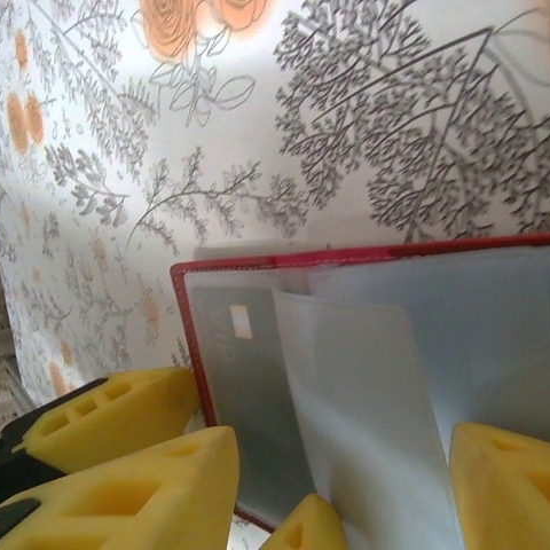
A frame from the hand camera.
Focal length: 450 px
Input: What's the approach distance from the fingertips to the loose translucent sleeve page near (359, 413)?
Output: 1.4 centimeters
